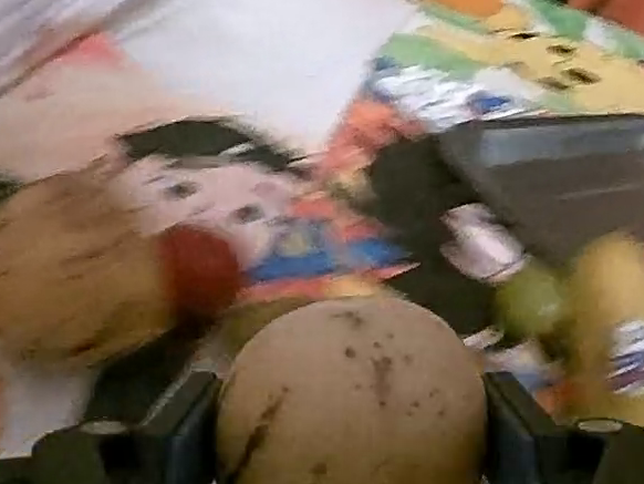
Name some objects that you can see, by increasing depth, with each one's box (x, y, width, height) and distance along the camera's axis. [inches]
1. red ball: [158, 225, 87, 96]; 9.5 in
2. green fruit: [495, 260, 75, 83]; 11.3 in

